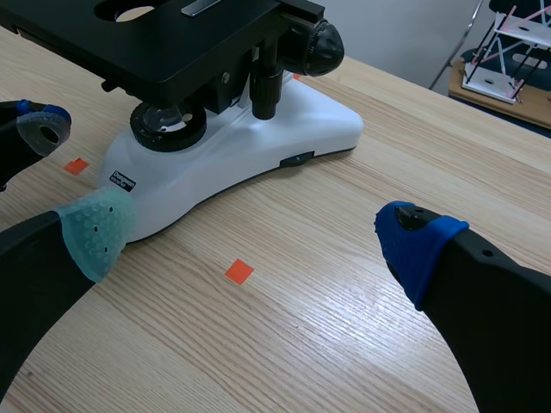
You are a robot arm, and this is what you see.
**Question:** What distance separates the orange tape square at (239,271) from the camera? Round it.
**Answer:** About 31 cm

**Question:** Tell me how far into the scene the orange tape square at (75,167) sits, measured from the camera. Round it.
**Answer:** About 36 cm

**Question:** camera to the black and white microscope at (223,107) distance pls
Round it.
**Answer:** About 31 cm

